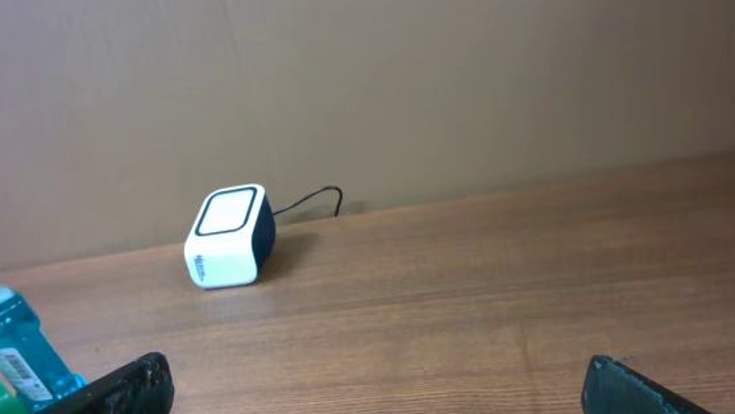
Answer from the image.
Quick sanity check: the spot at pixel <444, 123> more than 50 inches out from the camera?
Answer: nope
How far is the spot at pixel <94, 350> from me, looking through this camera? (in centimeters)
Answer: ~46.5 centimeters
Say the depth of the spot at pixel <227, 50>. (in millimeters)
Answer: ~567 millimeters
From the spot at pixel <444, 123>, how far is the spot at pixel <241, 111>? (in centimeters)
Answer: ~28.1 centimeters
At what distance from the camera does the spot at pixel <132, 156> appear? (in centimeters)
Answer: ~64.4 centimeters
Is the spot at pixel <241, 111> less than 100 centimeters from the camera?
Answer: yep
